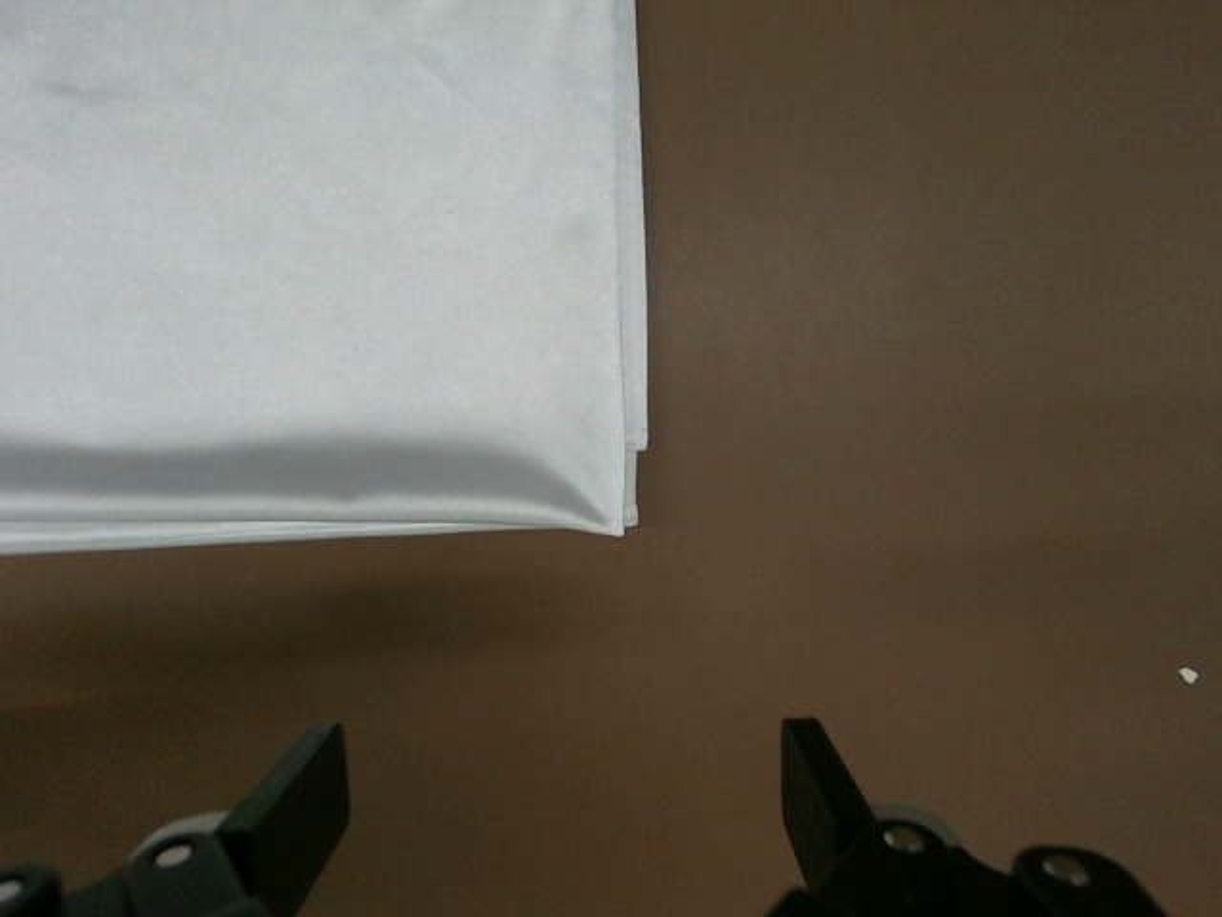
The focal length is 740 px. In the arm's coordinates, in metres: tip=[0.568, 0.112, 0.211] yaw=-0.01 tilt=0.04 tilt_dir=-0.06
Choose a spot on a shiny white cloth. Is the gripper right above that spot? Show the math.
Shiny white cloth: at (325, 239)
Spot straight below the gripper: (574, 535)
Offset right in the picture ≈ -0.115 m
Offset up in the picture ≈ 0.143 m
Picture right, in the arm's axes = (cos(yaw), sin(yaw)) = (cos(-0.01), sin(-0.01)) = (1.000, -0.010)
Picture up, in the arm's axes = (-sin(yaw), cos(yaw)) = (0.010, 1.000)
Move = offset right · picture right + offset up · picture up = -0.115 · (1.000, -0.010) + 0.143 · (0.010, 1.000) = (-0.114, 0.144) m
New position = tip + move = (0.568, 0.112) + (-0.114, 0.144) = (0.454, 0.256) m
Length of the move = √((-0.114)² + 0.144²) = 0.184 m
Lined up (within 0.02 m)? 0.184 ≥ 0.02, so no
